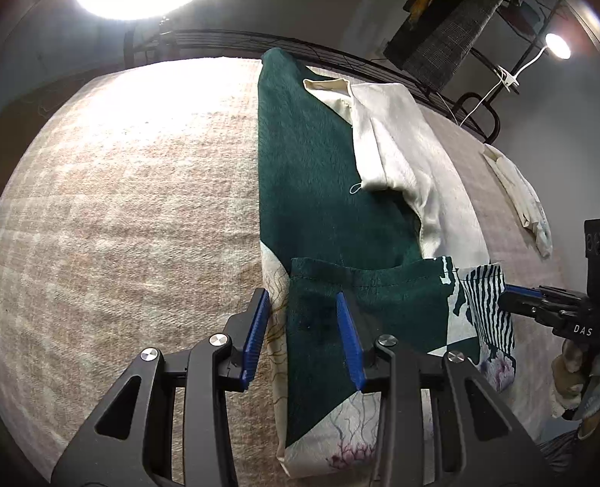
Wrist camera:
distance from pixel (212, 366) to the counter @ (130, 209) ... 5.7 in.
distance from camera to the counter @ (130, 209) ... 5.7 in.
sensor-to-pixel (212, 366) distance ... 2.6 in.
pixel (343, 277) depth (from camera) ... 6.1 in.
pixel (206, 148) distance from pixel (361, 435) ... 10.1 in.
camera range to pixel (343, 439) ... 4.4 in.
